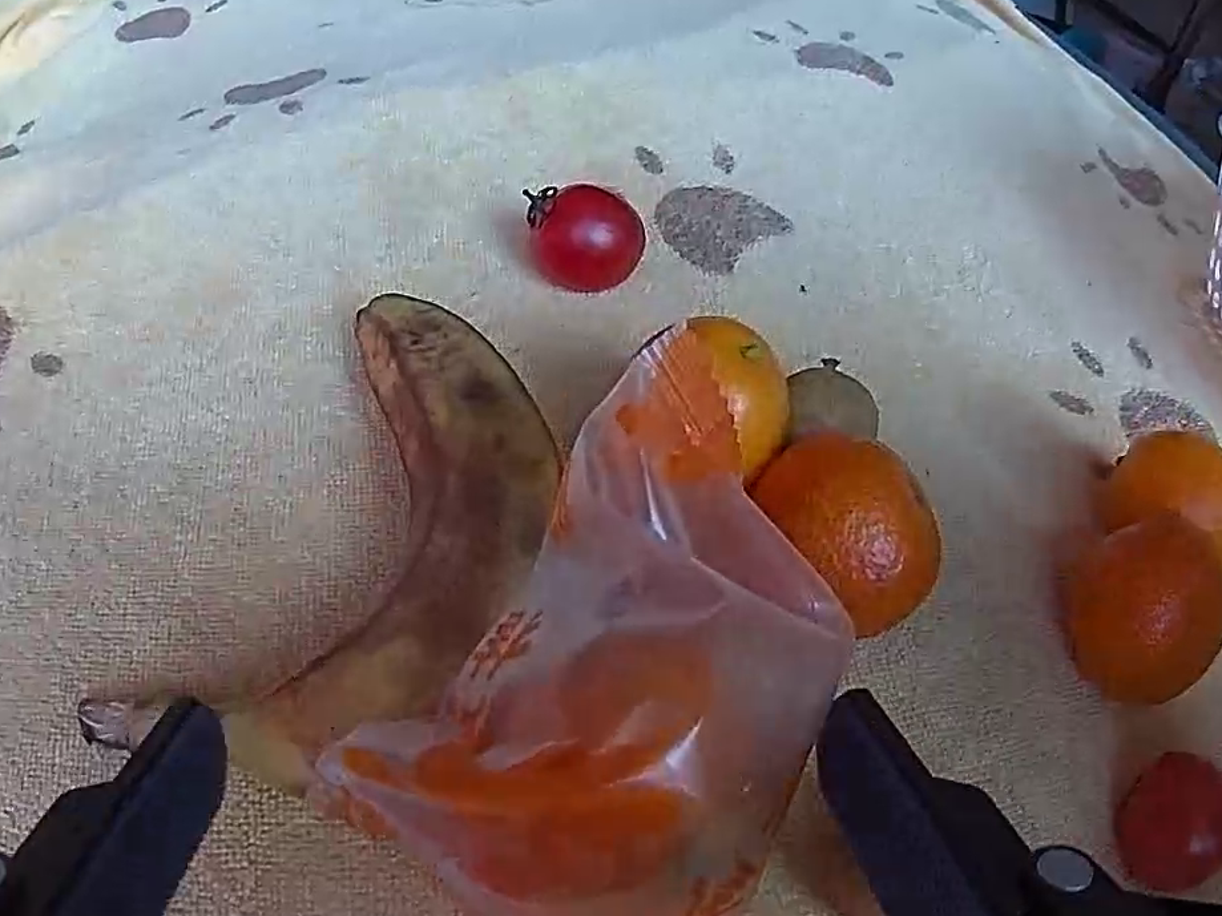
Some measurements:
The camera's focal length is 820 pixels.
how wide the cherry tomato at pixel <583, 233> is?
The cherry tomato at pixel <583, 233>: about 1.2 inches.

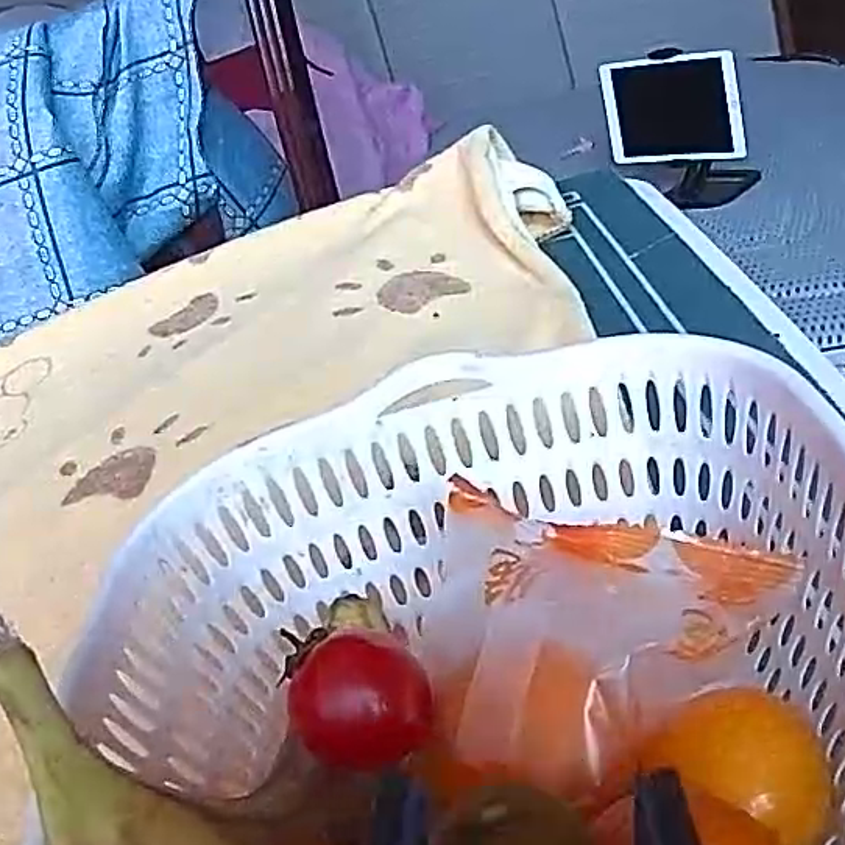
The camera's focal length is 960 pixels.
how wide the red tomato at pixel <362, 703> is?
The red tomato at pixel <362, 703>: about 1.2 inches.

